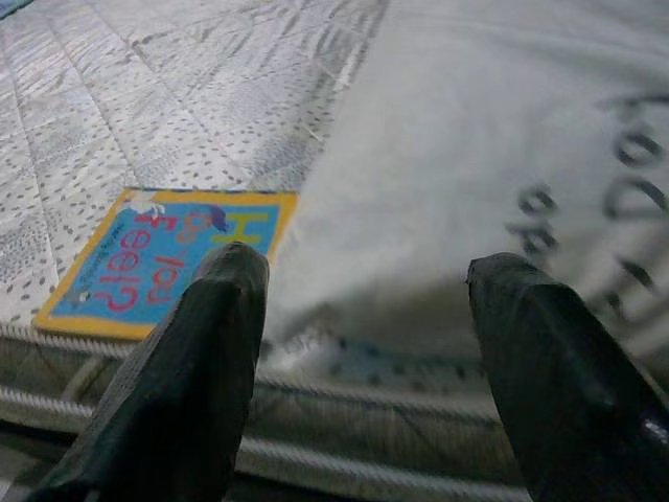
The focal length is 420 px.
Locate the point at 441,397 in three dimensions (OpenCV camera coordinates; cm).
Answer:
(6.9, 9.6, 27.2)

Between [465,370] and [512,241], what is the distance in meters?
0.109

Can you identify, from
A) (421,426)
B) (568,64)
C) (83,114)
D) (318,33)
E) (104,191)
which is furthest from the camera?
(318,33)

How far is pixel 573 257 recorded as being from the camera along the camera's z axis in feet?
0.652

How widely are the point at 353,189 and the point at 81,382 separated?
0.277 meters

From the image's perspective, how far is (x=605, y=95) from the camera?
20.2cm

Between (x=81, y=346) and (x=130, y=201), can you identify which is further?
(x=130, y=201)

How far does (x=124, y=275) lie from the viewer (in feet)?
1.216

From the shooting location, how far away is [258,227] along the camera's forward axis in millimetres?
393

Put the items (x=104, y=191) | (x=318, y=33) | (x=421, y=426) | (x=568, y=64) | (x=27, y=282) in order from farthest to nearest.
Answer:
(x=318, y=33) → (x=104, y=191) → (x=27, y=282) → (x=421, y=426) → (x=568, y=64)

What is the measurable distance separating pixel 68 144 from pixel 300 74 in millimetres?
323

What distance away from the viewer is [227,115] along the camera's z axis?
21.71 inches

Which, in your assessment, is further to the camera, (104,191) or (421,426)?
(104,191)

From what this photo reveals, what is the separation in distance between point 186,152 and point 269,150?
10.2 centimetres

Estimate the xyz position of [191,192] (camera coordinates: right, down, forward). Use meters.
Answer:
(-0.147, -0.056, 0.441)

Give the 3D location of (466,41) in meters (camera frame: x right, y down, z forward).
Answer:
(0.082, -0.127, 0.262)

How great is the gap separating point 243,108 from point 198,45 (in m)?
0.255

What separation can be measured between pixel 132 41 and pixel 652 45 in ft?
2.711

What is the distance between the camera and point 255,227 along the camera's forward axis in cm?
39.4

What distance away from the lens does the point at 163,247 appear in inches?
15.31

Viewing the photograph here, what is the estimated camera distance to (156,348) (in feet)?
0.204

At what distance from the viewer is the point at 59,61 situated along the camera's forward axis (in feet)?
2.515

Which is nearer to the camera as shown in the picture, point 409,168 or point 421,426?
point 409,168
